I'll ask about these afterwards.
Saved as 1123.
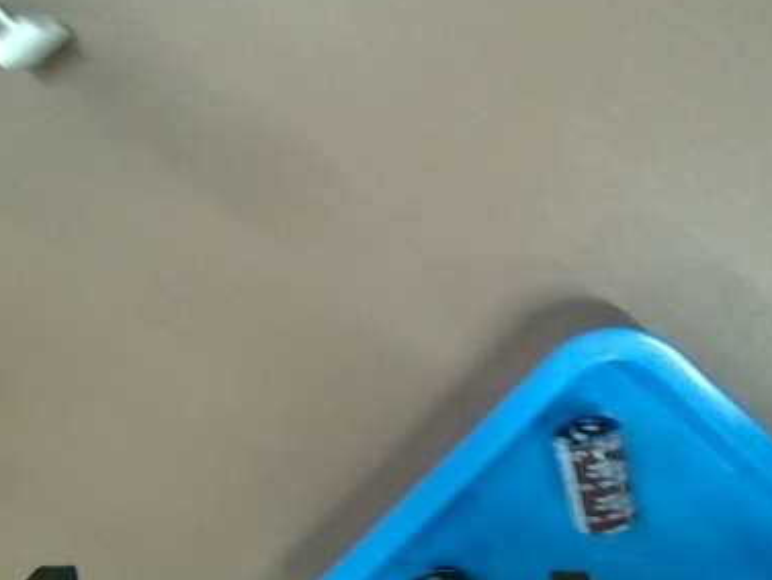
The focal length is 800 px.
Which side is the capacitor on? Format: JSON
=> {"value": "right"}
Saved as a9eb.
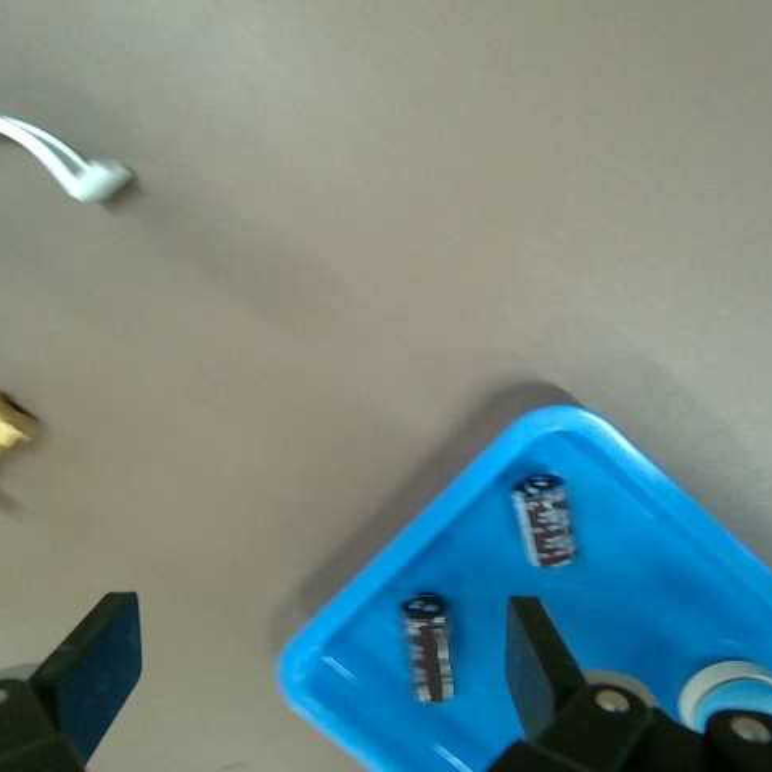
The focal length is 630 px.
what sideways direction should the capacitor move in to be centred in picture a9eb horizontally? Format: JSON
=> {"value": "left"}
